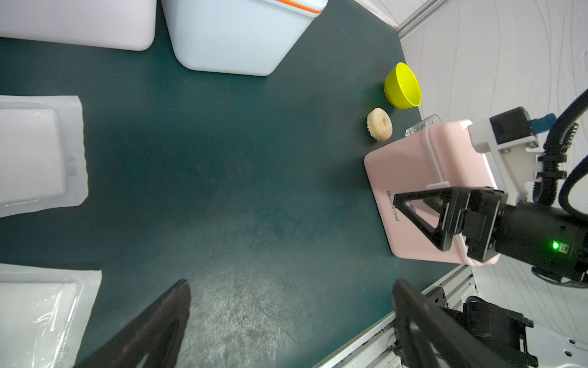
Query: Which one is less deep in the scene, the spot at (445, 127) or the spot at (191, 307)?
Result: the spot at (191, 307)
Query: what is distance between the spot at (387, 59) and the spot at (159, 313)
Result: 73.9 cm
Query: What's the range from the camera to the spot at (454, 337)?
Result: 6.3 cm
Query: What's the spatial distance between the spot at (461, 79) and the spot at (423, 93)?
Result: 10.2 cm
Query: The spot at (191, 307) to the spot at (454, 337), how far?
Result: 23.0 cm
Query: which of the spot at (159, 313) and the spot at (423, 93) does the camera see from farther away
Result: the spot at (423, 93)
